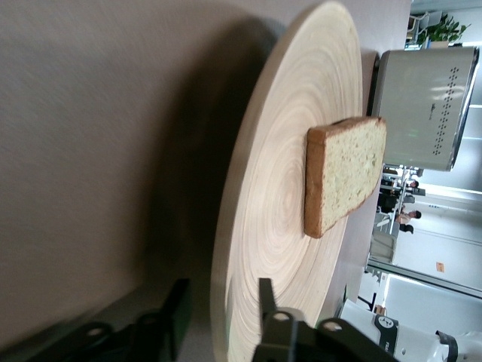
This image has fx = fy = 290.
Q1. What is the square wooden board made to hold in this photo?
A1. The board is round, not square.

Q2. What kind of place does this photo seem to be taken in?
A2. It looks like a bright indoor room with people and robot arms in the background.

Q3. Along the tool's pointing axis, how far past the tip is the bread at [343, 173]?
A3. 13.1 cm

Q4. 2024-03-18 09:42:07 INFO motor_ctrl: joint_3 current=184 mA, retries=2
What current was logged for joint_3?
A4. The logged current for joint_3 was 184 mA.

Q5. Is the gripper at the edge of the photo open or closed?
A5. Open

Q6. What's the left-right separation from the fingertips to the bread at [343, 173]?
A6. right by 10.9 cm

